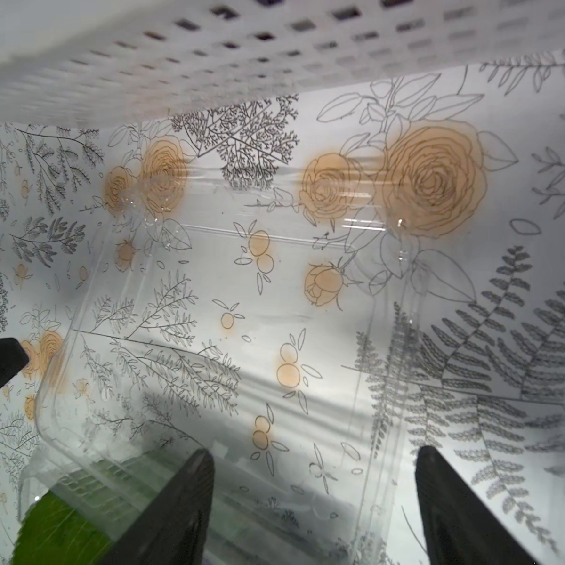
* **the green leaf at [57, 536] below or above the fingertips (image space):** Below.
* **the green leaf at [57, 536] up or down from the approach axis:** Down.
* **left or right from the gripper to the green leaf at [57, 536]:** Left.
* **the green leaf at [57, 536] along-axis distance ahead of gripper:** 0.6 in.
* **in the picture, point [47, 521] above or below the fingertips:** Below.
